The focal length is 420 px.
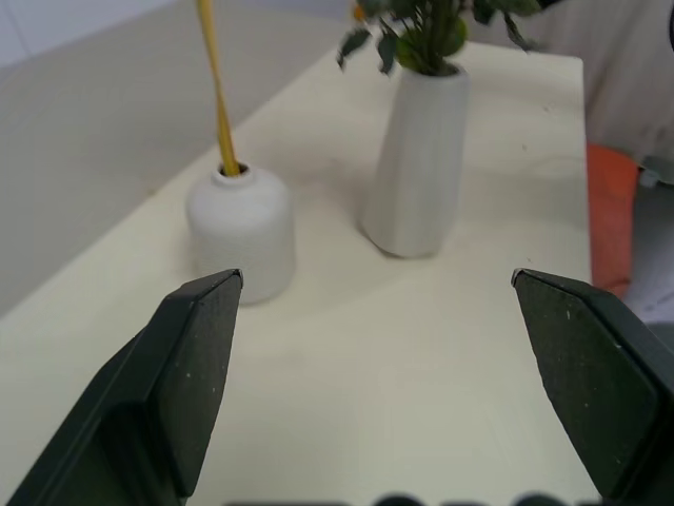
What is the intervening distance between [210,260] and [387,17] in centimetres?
18.1

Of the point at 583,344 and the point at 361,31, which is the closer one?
the point at 583,344

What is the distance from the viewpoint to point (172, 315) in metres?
0.073

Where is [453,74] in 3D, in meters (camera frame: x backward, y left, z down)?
(-0.257, -0.073, -0.113)

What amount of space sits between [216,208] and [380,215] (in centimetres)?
12.6

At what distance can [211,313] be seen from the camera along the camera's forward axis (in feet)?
0.266

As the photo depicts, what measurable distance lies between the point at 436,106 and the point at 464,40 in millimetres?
40

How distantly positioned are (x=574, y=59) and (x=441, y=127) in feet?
1.867

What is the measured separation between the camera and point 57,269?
0.320 metres

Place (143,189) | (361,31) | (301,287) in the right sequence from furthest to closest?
(143,189)
(301,287)
(361,31)

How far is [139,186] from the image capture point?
39.6 cm

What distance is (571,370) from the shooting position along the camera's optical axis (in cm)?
7.9

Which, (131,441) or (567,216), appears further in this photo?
(567,216)

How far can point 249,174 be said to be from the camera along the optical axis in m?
0.253

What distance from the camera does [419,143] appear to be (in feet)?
0.892

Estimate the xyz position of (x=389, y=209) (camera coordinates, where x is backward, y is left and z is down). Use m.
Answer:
(-0.308, -0.039, -0.034)

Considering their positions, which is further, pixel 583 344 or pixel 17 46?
pixel 17 46

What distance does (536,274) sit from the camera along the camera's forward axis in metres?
0.093

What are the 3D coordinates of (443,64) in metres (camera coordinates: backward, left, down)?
(-0.257, -0.067, -0.119)

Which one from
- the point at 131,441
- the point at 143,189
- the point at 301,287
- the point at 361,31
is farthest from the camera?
the point at 143,189

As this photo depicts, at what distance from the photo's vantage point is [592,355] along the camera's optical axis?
0.073 meters

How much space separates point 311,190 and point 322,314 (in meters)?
0.144

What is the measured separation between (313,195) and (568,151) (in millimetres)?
301
